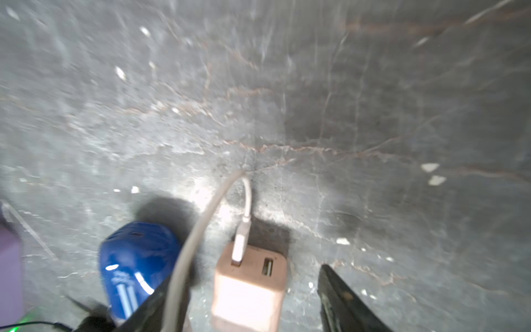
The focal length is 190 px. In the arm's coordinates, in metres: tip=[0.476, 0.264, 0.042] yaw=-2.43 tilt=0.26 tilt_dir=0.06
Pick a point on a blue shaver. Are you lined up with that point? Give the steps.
Blue shaver: at (132, 259)
Where the gripper would land: (265, 237)
Error right in the picture ~ -0.073 m
Error up in the picture ~ -0.005 m
Picture right, in the arm's axes = (cos(yaw), sin(yaw)) = (cos(-2.43), sin(-2.43)) = (-0.757, -0.653)
Picture up, in the arm's axes = (-sin(yaw), cos(yaw)) = (0.653, -0.757)
Move = error right * picture right + error up * picture up = -0.073 * (-0.757, -0.653) + (-0.005) * (0.653, -0.757) = (0.052, 0.051) m
New position = tip + move = (0.476, 0.264) + (0.052, 0.051) = (0.528, 0.315) m
Distance to move = sqrt(0.052**2 + 0.051**2) = 0.073 m
Lined up (within 0.02 m)? 0.073 >= 0.02, so no
